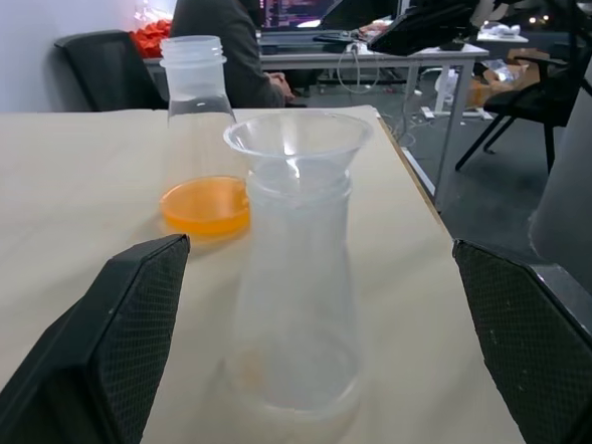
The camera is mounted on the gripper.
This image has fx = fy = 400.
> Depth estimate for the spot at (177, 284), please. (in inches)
Estimated at 3.7 in.
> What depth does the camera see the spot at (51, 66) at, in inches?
Close to 34.9 in.
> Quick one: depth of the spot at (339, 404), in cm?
Depth: 19.4 cm.
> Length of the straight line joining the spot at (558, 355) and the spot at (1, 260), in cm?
35.9 cm
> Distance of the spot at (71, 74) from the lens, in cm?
The depth is 94.9 cm.
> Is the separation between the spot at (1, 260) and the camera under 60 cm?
Yes.
